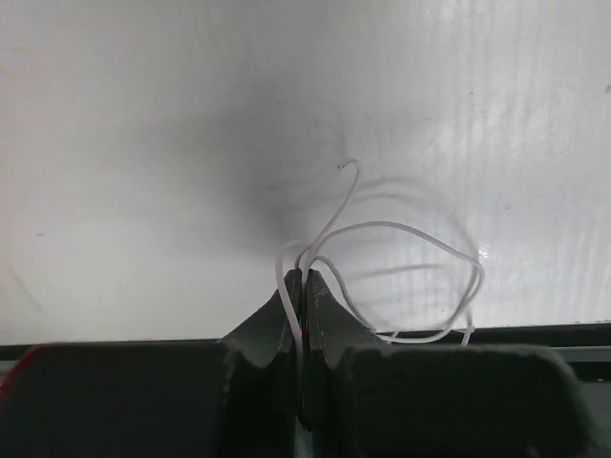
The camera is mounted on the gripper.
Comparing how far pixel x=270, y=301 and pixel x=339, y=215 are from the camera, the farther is pixel x=339, y=215.
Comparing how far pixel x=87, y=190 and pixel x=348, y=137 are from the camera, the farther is pixel x=87, y=190.
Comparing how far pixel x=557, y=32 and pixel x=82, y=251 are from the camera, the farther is pixel x=82, y=251.
